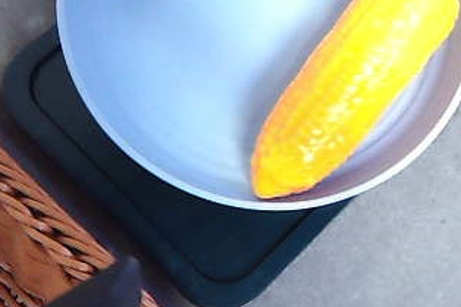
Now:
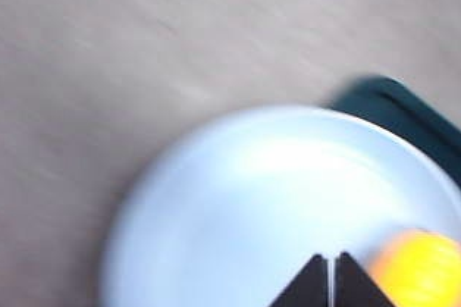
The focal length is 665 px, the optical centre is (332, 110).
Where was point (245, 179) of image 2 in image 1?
out of view
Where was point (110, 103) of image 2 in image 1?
out of view
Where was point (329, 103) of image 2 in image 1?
out of view
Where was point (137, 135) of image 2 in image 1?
out of view
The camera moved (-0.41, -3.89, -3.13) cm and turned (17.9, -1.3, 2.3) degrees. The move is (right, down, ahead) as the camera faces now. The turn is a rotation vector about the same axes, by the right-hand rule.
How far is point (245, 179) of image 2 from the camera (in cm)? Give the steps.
In image 1: out of view, so can't triangulate
Depth ≈ 40.5 cm
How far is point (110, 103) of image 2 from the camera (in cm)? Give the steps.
In image 1: out of view, so can't triangulate
Depth ≈ 43.7 cm
